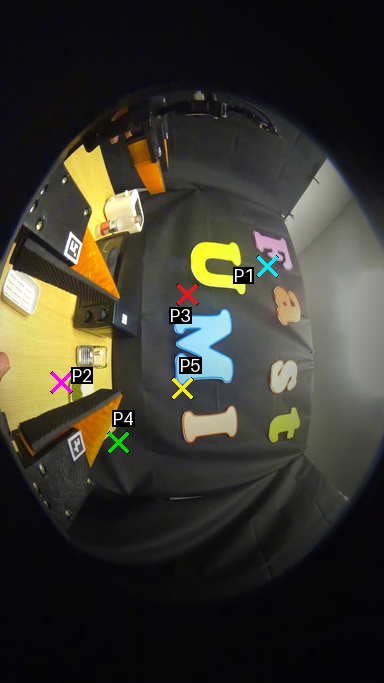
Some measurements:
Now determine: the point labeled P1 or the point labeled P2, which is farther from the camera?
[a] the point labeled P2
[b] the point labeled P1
[b] the point labeled P1
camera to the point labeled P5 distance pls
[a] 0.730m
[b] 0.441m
[a] 0.730m
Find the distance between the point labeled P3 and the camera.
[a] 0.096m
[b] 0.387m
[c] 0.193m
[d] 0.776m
[d] 0.776m
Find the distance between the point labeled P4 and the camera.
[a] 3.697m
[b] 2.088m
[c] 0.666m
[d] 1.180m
[c] 0.666m
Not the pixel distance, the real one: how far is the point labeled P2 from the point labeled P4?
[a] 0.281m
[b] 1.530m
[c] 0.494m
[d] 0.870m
[c] 0.494m
